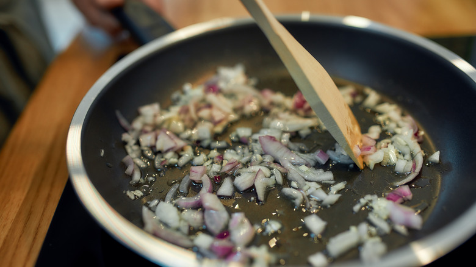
the white onion piece located at [163, 230] range from camera:
26.0 cm
camera depth of the point at [345, 161]:
30.5 cm
point-to-point distance the white onion piece located at [163, 230]–the point at [345, 161]:
12.6 cm
depth reading for the point at [144, 174]:
30.7 cm
